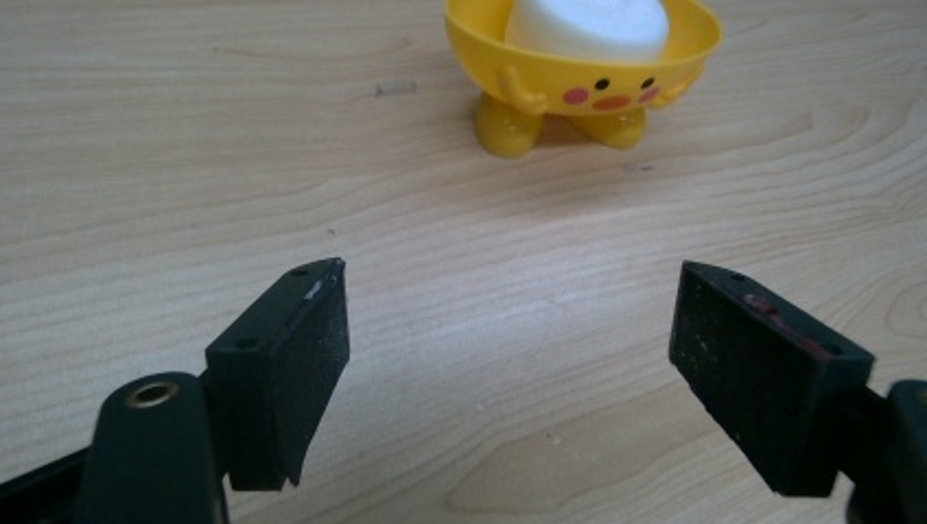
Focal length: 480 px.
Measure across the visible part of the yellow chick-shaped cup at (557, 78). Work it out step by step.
Real span ≈ 9.7 cm
Edges: (473, 78), (696, 78)
Span in pixels = 696 − 473 = 223 px
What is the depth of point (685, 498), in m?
0.15
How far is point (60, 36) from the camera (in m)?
0.21
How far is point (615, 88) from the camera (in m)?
0.19
